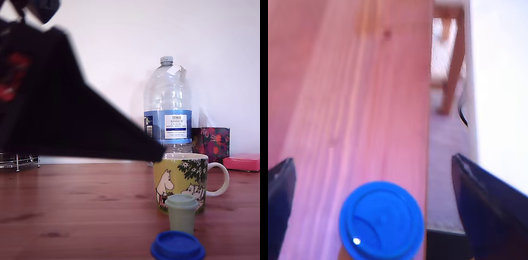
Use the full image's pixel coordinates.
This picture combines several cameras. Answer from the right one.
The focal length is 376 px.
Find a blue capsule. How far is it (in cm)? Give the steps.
Position in the image: (381, 225)
Edges: (339, 226), (424, 226)
Apparent span = 424 − 339 = 85 px
Actual span ≈ 3.6 cm
Depth = focal length × actual span / apparent span = 376 × 3.6 / 85 = 15.9 cm
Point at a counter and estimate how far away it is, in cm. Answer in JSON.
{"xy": [295, 6], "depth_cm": 30.5}
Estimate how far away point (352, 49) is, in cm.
27.8
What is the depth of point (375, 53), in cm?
27.5
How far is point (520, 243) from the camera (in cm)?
8.1
